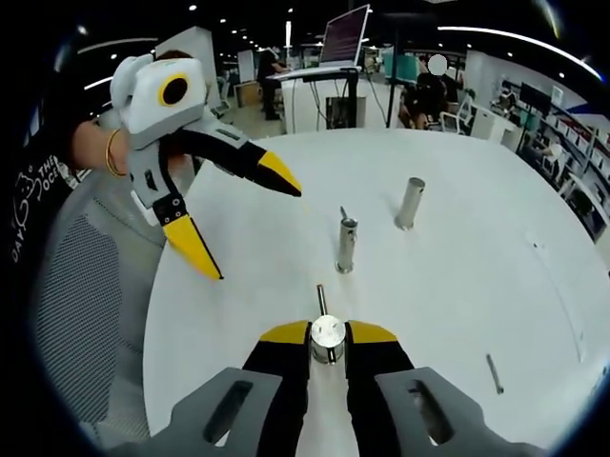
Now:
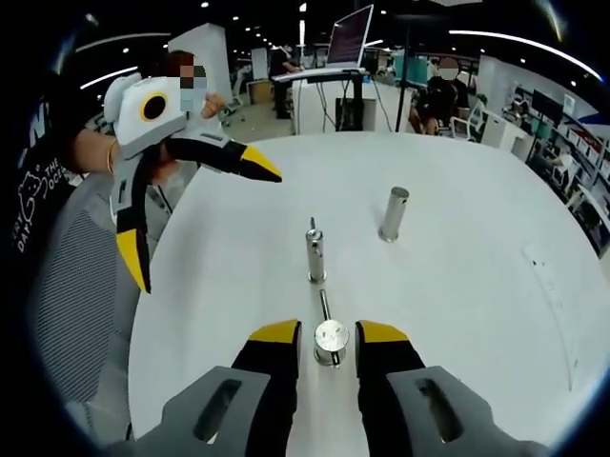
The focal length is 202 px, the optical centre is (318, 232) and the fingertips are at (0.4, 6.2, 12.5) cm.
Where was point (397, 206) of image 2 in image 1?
[414, 196]
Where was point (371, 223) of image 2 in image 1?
[386, 212]
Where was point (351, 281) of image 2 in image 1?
[376, 269]
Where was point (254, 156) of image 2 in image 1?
[271, 162]
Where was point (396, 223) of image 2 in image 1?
[412, 212]
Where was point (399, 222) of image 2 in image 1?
[415, 211]
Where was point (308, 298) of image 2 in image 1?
[337, 288]
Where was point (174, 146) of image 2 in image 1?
[186, 139]
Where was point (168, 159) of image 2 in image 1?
[178, 153]
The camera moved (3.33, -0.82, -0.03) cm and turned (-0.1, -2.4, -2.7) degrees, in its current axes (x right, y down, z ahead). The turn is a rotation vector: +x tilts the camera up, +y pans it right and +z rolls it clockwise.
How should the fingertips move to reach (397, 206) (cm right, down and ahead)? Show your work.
Match in image 1: (414, 196)
Lens distortion: too large to triangulate
Estimated depth ≈ 19.7 cm
Right of the camera ≈ 8.2 cm
Down from the camera ≈ -2.6 cm
Offset = (right, down, depth) − fingertips = (8.2, -2.6, 19.7) − (0.4, 6.2, 12.5) = (7.8, -8.8, 7.2) cm
Between the fingers? no
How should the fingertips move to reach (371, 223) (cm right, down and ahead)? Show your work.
Match in image 1: (386, 212)
Lens distortion: too large to triangulate
Estimated depth ≈ 25.4 cm
Right of the camera ≈ 6.9 cm
Down from the camera ≈ -1.1 cm
Offset = (right, down, depth) − fingertips = (6.9, -1.1, 25.4) − (0.4, 6.2, 12.5) = (6.5, -7.3, 12.9) cm
Between the fingers? no
